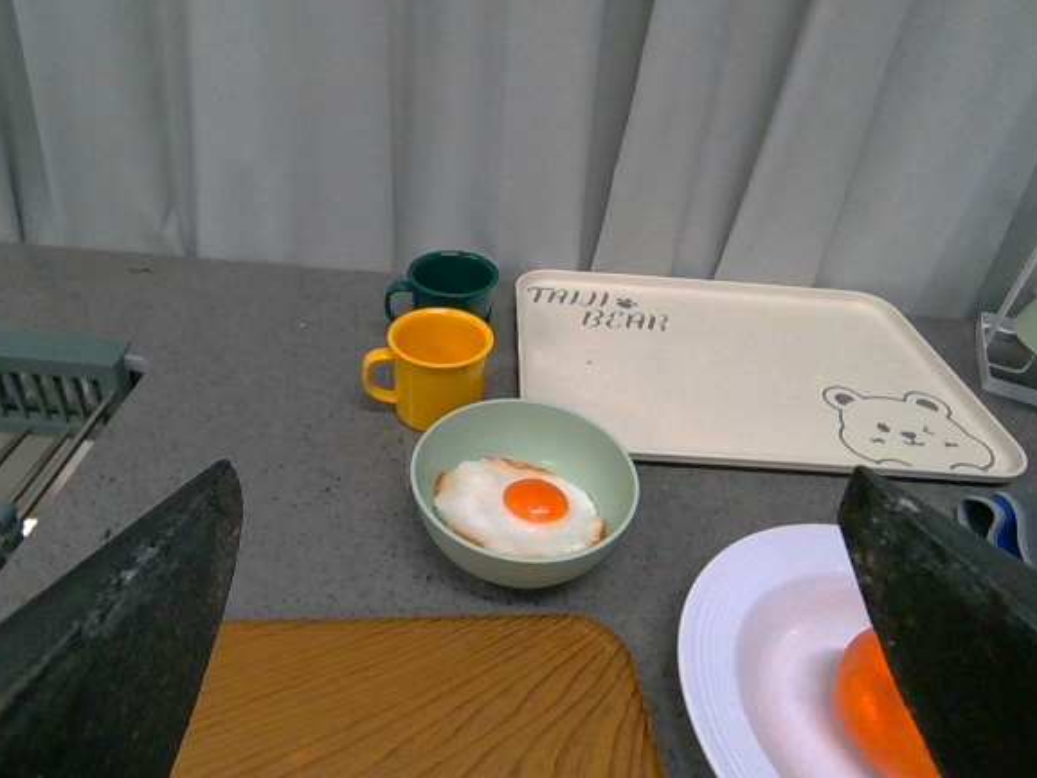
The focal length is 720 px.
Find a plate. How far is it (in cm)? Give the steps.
Position in the image: (699, 371)
Opposite edges: (519, 359), (970, 390)
Size in pixels = sqrt((970 - 519)**2 + (390 - 359)**2) = 452 px
Physical size ~ 38.4 cm
Distance = focal length * physical size / size in pixels = 720 * 38.4 / 452 = 61.2 cm
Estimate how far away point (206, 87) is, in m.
0.649
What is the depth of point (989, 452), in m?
0.550
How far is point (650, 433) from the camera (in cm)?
54.4
